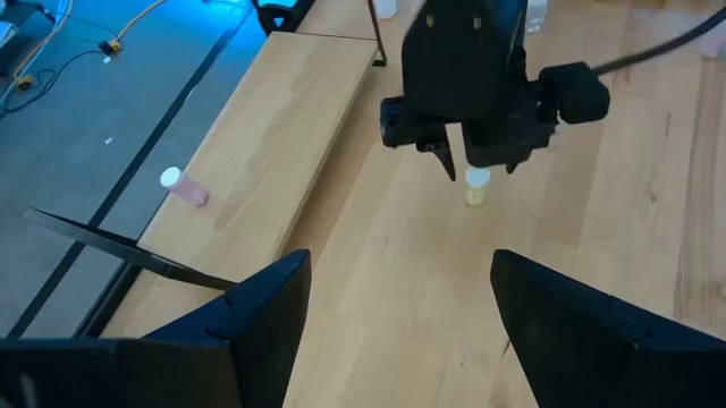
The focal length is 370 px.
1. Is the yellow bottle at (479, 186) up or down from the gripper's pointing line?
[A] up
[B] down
[B]
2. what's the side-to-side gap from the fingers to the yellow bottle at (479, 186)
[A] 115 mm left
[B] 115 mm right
[B]
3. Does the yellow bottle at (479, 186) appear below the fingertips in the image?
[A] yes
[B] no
[B]
